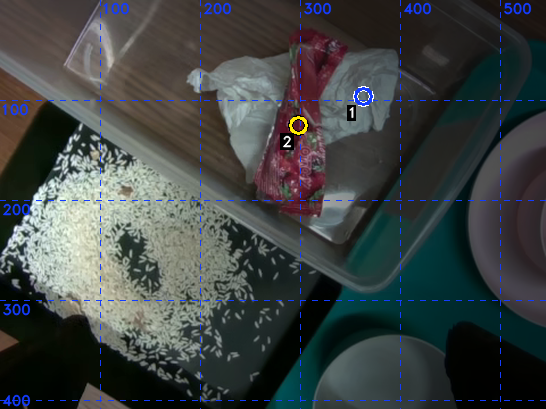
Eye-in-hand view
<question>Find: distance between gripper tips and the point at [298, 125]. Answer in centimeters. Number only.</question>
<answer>18.8</answer>
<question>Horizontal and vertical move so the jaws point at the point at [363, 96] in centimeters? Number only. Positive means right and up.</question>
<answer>6.7, 2.4</answer>
